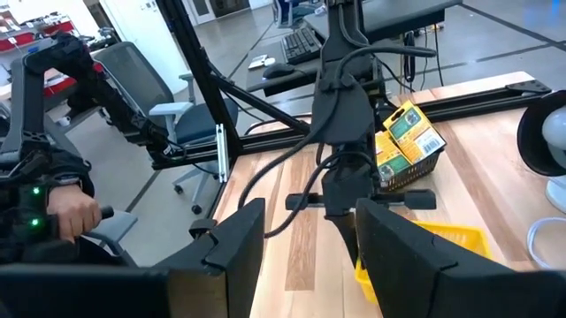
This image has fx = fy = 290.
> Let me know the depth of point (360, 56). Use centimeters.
Its depth is about 34.4 centimeters.
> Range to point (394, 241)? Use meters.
Its depth is about 0.075 meters.
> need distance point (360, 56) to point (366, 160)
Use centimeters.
Around 12.7 centimeters.
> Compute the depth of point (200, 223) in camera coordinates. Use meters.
Looks like 0.605 meters.
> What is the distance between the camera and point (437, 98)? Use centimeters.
I'd say 74.6 centimeters.
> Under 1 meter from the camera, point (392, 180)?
yes
